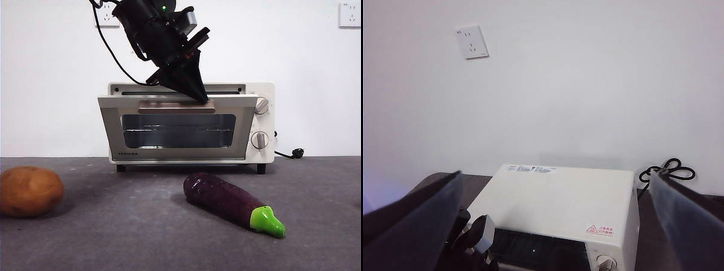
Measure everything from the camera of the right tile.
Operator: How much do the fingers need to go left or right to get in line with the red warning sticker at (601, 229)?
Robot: The side-to-side move that centers the gripper on the red warning sticker at (601, 229) is 75 millimetres right.
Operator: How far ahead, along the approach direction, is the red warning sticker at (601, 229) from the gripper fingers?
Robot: The axial distance from the jaws to the red warning sticker at (601, 229) is 278 millimetres.
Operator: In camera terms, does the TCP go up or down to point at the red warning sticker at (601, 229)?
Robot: The gripper, to aim squarely at the red warning sticker at (601, 229), must move in the image down.
